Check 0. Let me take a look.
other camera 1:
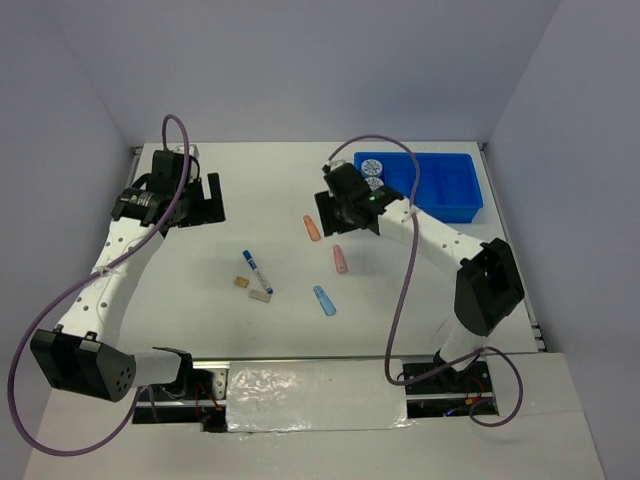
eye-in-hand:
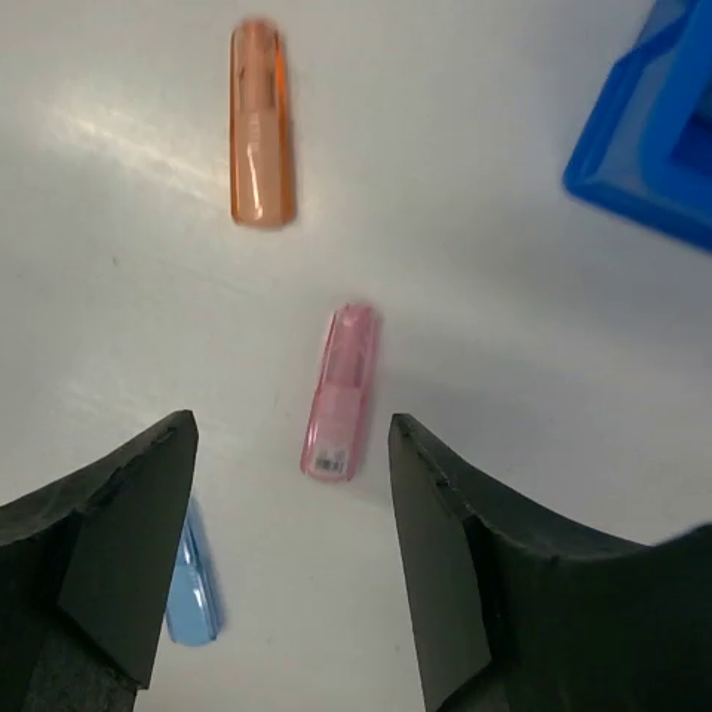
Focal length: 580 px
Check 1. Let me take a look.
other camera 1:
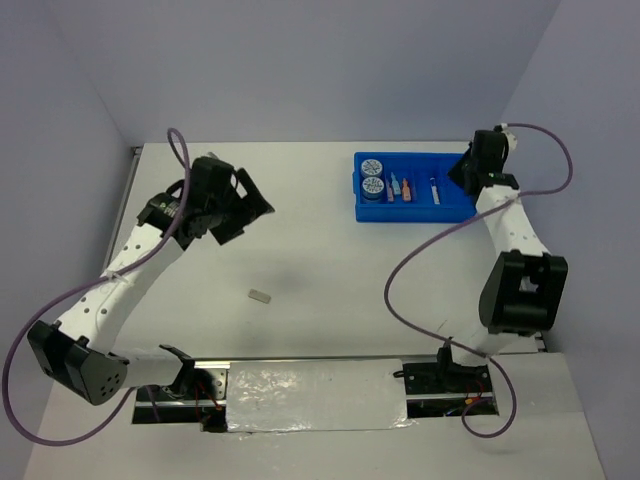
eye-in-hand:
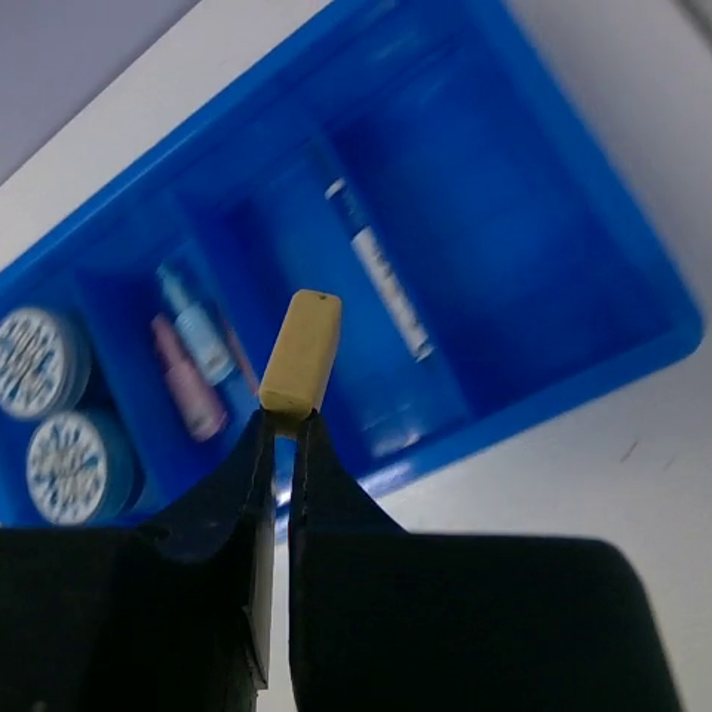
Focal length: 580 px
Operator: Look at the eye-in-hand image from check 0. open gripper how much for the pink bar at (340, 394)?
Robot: It measures about 2.7 centimetres.
